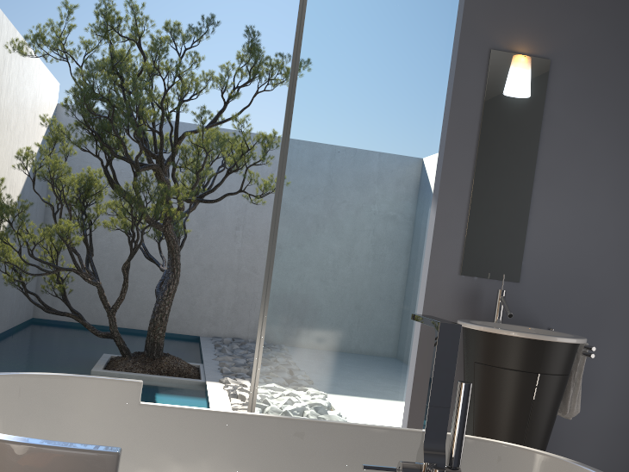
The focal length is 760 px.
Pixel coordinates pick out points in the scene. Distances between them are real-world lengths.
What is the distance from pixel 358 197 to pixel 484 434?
57.8 inches

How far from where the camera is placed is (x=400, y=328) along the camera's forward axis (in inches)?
173

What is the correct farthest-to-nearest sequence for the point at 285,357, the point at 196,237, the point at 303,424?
the point at 196,237, the point at 285,357, the point at 303,424

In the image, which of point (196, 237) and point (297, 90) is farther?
point (196, 237)

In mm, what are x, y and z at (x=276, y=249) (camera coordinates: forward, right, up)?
(4271, -215, -76)

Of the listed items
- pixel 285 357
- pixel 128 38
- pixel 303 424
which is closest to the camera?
pixel 303 424

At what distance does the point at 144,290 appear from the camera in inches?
389

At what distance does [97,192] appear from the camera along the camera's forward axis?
7416 mm

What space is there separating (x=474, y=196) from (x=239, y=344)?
568cm

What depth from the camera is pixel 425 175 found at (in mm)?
4419

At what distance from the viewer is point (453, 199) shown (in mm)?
4324

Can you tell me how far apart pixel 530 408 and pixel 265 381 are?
144 centimetres

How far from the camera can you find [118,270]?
387 inches

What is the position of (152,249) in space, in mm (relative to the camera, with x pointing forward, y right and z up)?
(9894, -2107, -175)

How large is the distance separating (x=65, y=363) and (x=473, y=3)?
480 centimetres

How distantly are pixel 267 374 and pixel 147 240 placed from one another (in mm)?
5993

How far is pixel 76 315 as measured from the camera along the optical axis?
7.06 metres

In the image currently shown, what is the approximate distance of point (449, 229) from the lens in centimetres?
432

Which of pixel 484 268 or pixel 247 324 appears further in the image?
pixel 247 324

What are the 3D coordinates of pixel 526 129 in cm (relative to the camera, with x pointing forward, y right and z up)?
(438, 119, 60)

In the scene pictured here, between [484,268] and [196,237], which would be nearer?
[484,268]

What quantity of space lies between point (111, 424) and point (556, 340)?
7.11 feet

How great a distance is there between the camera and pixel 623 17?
450cm
